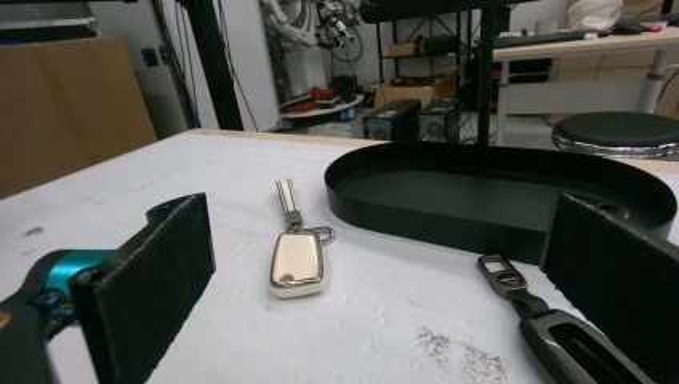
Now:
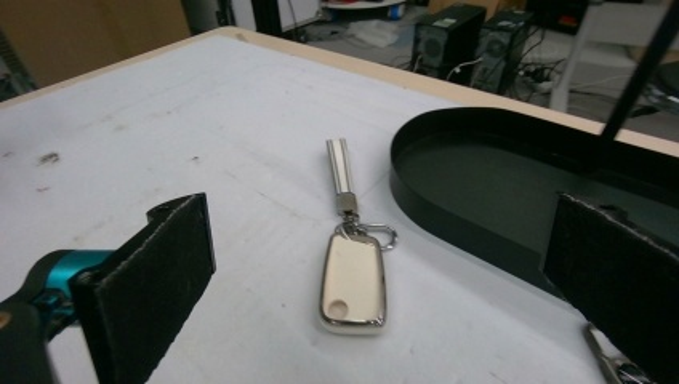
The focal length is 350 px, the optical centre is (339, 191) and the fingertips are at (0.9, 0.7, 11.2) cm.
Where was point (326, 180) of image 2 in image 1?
[278, 209]
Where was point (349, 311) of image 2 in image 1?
[295, 278]
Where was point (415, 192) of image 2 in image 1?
[347, 197]
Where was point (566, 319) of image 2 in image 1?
[466, 261]
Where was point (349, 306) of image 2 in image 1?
[295, 275]
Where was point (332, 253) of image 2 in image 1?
[280, 245]
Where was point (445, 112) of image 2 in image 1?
[369, 149]
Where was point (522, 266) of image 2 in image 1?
[433, 231]
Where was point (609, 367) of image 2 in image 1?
[493, 278]
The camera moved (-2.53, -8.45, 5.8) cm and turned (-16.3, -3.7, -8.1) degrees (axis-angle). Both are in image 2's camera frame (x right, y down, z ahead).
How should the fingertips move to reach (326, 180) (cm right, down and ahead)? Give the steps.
Match in image 1: (278, 209)
Lens distortion: small
Without the rotation = (278, 209) rotated by (16.3, 3.7, 8.1) degrees = (305, 101)
Disparity in y = 101 - 180 = -79 px
Pixels from centre = 101 - 191 = -90 px
Depth = (focal length · move down - pixels from centre · move ahead) / disparity = (350 · (-8.45) - (-90) · 5.8) / (-79) = (-2957.5 - (-522)) / (-79) = -2435.5 / (-79) = 30.8 cm
Right of the camera = (x - centre x) · depth / focal length = (326 - 339) · 30.8 / 350 = -1.1 cm
Down from the camera = (y - centre y) · depth / focal length = (180 - 191) · 30.8 / 350 = -1.0 cm
From the fingertips = (right, down, depth) - fingertips = (-1.1, -1.0, 30.8) - (0.9, 0.7, 11.2) = (-2.0, -1.7, 19.6) cm
Between the fingers? no
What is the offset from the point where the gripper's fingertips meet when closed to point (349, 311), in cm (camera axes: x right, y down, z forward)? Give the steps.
Match in image 1: (295, 278)
Lens distortion: small
Without the rotation = (295, 278) rotated by (16.3, 3.7, 8.1) degrees = (314, 172)
Disparity in y = 172 - 311 = -139 px
Pixels from centre = 172 - 191 = -19 px
Depth = (focal length · move down - pixels from centre · move ahead) / disparity = (350 · (-8.45) - (-19) · 5.8) / (-139) = (-2957.5 - (-110.2)) / (-139) = -2847.3 / (-139) = 20.5 cm
Right of the camera = (x - centre x) · depth / focal length = (349 - 339) · 20.5 / 350 = 0.6 cm
Down from the camera = (y - centre y) · depth / focal length = (311 - 191) · 20.5 / 350 = 7.0 cm
From the fingertips = (right, down, depth) - fingertips = (0.6, 7.0, 20.5) - (0.9, 0.7, 11.2) = (-0.3, 6.3, 9.3) cm
Between the fingers? no
